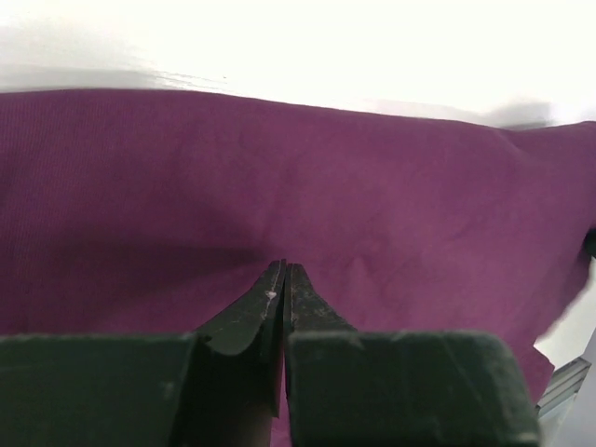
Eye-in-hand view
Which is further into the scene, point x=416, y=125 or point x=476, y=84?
point x=476, y=84

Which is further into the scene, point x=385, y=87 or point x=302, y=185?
point x=385, y=87

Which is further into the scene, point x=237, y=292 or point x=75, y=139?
point x=237, y=292

